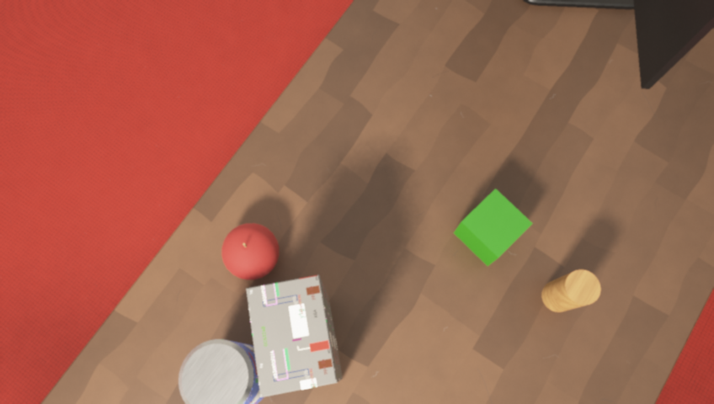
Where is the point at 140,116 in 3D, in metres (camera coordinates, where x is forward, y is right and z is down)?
(1.730, -0.644, -0.254)

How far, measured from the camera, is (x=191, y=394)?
1.651 ft

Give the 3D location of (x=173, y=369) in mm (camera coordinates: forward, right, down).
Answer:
(626, -197, 180)

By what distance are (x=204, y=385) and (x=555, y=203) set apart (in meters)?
0.43

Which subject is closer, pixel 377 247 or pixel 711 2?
pixel 711 2

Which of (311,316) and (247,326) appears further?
(247,326)

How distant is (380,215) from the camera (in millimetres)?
672

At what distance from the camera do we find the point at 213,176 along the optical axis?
5.505 ft

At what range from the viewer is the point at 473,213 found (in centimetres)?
61.7

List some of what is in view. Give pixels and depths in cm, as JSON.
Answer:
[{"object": "cylinder", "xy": [571, 291], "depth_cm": 57.1}, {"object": "box", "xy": [293, 336], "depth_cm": 47.7}]

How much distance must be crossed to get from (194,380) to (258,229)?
6.77 inches

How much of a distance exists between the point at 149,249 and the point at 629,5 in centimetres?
133.2

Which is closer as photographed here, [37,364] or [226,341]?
[226,341]

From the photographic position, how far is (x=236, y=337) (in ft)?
2.08

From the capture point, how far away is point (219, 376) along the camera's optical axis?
50.7cm

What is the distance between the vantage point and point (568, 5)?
0.74 m

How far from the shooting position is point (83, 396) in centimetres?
61.9

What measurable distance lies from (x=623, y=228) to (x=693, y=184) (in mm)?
102
